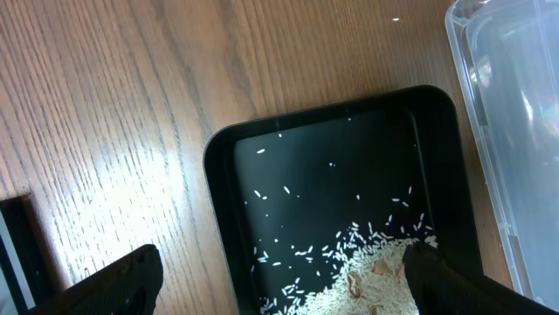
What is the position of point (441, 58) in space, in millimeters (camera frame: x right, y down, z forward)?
(142, -89, 250)

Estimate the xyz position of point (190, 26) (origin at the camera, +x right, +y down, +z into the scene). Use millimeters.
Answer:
(-74, -107, 229)

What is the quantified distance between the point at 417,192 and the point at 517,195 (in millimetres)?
99

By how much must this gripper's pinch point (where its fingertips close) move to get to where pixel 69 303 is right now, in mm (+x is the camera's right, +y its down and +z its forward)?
(-44, -3, -36)

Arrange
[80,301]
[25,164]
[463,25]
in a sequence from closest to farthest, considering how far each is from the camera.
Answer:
1. [80,301]
2. [25,164]
3. [463,25]

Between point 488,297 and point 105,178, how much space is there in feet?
0.837

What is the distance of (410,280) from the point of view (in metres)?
0.091

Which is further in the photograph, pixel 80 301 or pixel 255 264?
pixel 255 264

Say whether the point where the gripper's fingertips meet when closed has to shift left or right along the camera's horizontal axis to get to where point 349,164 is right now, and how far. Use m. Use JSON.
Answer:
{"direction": "right", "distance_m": 0.059}

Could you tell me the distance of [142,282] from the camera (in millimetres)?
84

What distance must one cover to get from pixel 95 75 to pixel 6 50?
6.7 cm

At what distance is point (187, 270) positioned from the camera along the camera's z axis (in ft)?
0.793

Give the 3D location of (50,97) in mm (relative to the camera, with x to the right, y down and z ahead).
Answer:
(-184, -48, 223)

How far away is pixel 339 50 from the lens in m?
0.241

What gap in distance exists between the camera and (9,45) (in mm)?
218

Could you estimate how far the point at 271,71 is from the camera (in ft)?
0.778

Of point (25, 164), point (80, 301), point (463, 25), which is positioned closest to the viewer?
point (80, 301)

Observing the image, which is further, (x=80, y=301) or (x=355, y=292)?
(x=355, y=292)

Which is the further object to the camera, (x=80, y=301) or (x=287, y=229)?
(x=287, y=229)

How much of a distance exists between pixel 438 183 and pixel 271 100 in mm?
159

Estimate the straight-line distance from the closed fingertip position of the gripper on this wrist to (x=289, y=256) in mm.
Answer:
157

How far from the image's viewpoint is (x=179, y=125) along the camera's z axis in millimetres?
233

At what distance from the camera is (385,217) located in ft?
0.817

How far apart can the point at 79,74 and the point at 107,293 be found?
0.719 feet

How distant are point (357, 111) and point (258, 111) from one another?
0.082m

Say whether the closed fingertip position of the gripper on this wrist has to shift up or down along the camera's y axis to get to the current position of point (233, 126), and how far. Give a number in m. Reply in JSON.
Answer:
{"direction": "up", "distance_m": 0.055}

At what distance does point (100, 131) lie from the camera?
228 millimetres
